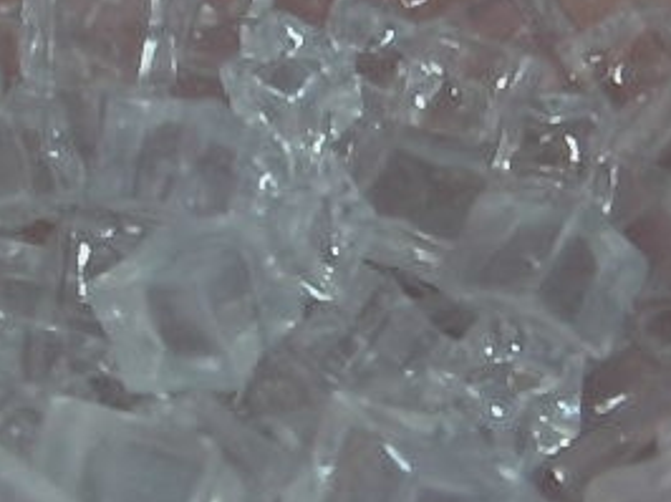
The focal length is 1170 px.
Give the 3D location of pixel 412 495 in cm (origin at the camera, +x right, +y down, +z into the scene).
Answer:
(0.9, 3.1, 14.9)

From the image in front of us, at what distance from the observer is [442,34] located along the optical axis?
217 millimetres

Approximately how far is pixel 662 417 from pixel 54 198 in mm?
99

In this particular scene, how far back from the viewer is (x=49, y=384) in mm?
168

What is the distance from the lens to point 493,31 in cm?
22.6

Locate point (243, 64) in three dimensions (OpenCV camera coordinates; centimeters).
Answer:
(-1.6, -3.3, 20.9)

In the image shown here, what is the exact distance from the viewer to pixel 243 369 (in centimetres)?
16.9

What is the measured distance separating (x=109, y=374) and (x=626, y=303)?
0.252ft

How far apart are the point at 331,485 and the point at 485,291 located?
0.141 feet

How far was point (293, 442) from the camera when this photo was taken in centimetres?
16.3

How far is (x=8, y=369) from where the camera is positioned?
0.549ft

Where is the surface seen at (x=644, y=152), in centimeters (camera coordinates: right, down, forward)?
(5.1, -1.6, 20.1)

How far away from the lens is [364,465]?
0.502ft

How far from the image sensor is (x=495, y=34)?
225mm

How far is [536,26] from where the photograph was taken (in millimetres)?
227
